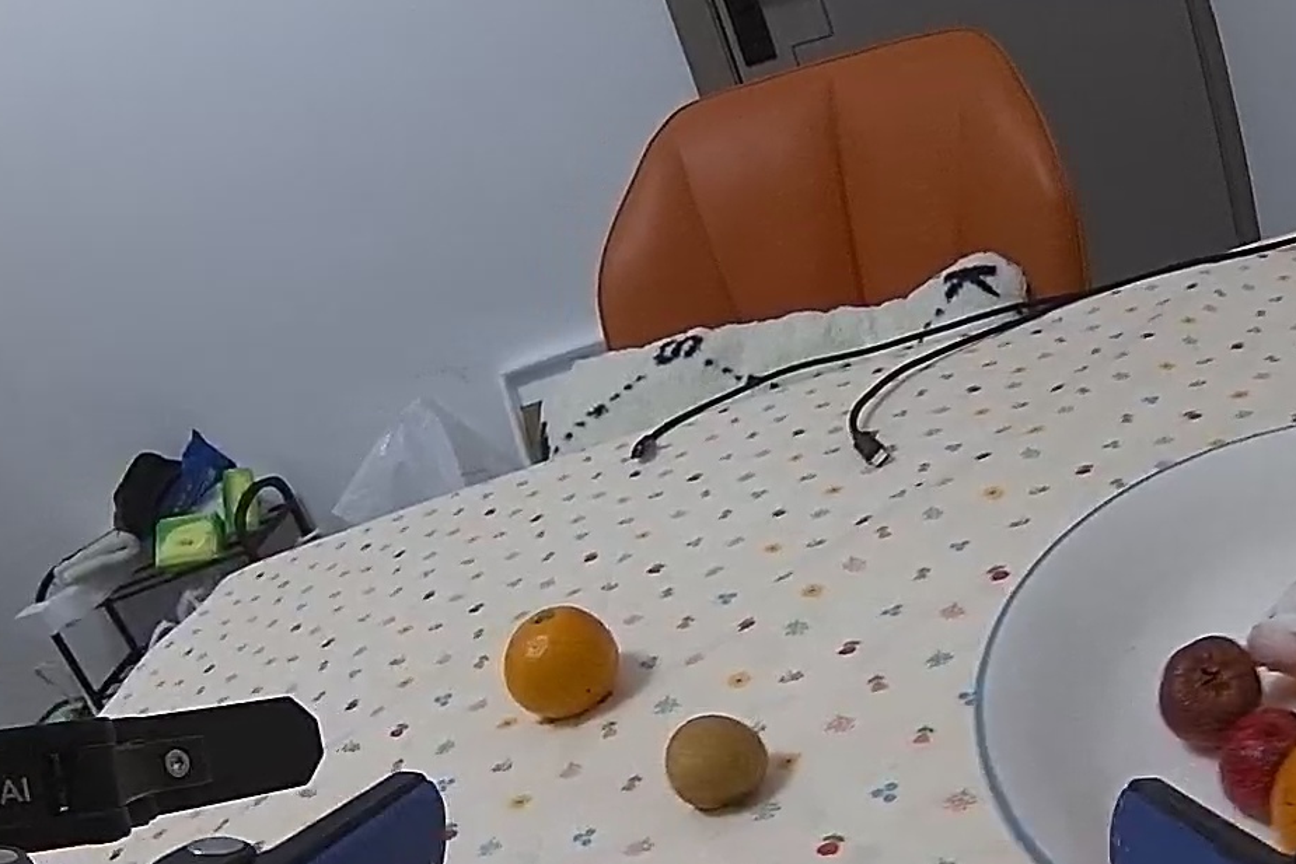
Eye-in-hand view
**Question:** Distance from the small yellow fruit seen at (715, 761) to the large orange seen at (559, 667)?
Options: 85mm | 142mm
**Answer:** 85mm

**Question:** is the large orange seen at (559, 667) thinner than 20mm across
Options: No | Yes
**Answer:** No

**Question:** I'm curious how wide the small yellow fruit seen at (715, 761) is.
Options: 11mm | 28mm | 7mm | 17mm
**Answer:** 28mm

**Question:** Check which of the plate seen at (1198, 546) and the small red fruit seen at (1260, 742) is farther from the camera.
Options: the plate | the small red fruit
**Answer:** the plate

